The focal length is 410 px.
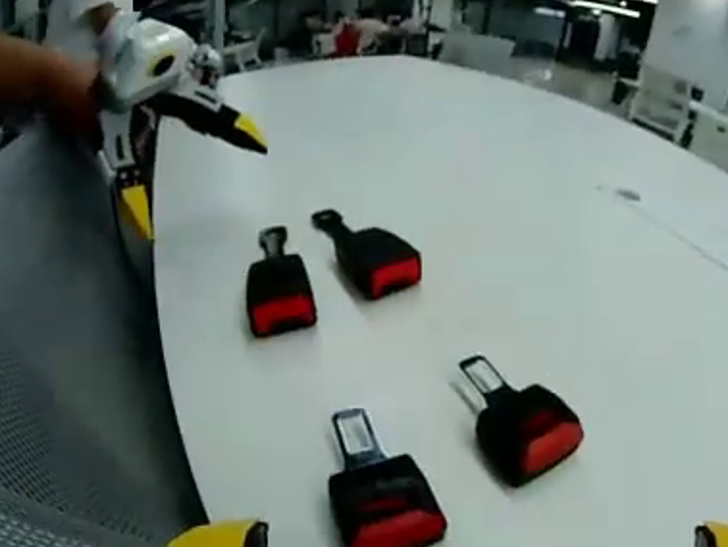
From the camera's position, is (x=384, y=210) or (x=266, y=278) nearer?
(x=266, y=278)

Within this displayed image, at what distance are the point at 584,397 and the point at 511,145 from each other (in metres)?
0.54

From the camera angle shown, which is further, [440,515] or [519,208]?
[519,208]

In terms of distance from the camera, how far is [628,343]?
0.28 meters

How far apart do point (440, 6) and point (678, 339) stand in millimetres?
5733

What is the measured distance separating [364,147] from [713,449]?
0.60 metres

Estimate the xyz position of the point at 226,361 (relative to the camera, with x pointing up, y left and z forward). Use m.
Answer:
(-0.059, 0.102, 0.281)

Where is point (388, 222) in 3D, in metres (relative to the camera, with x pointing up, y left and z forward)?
(0.054, -0.024, 0.429)

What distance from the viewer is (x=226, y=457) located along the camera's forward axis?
8.62 inches

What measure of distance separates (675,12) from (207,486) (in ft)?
19.60

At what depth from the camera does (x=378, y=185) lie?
50.6 centimetres

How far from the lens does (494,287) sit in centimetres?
33.7

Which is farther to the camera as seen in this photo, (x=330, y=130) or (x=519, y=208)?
(x=330, y=130)

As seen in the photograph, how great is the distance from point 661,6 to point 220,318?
5.91 metres

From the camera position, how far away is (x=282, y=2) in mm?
4640

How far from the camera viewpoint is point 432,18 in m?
4.70

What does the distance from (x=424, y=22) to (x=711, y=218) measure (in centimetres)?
533.8

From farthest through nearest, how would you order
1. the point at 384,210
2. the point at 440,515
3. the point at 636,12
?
the point at 636,12
the point at 384,210
the point at 440,515

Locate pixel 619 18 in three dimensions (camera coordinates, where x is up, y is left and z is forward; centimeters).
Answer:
(359.0, -300.5, 386.7)

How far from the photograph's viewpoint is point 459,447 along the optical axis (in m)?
0.22

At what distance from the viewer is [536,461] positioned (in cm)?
18.7

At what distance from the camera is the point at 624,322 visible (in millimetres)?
297

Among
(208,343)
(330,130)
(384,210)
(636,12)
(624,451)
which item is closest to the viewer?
(624,451)
